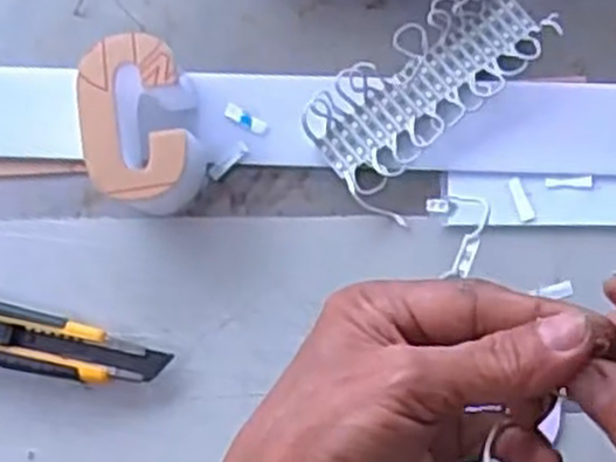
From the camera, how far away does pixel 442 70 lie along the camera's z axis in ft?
1.638

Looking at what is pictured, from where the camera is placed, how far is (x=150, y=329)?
0.501 metres

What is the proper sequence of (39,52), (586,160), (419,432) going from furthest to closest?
(39,52) > (586,160) > (419,432)

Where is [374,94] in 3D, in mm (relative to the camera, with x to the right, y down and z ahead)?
(37, -74, 500)

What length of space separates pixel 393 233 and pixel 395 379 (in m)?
0.218

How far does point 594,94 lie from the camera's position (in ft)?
1.594

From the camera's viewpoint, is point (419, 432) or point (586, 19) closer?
point (419, 432)

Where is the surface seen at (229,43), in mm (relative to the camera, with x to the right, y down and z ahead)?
(-42, -103, 526)

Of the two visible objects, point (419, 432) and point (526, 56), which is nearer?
point (419, 432)

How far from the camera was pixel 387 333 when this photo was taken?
308 millimetres

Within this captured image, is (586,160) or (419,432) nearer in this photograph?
(419,432)

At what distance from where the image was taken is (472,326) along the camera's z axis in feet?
1.013

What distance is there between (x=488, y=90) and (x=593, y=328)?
231 mm

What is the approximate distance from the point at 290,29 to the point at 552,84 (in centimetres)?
14.9

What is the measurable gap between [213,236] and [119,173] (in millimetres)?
61

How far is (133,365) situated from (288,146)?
140 mm

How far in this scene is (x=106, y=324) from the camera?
1.647 ft

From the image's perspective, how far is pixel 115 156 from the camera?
1.568ft

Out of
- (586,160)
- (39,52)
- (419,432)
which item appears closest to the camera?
(419,432)

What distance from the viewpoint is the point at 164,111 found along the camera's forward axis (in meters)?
0.516

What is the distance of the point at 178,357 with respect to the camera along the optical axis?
0.497m

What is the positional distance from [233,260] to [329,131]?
86mm

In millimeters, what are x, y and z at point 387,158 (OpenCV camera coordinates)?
(43, -39, 490)
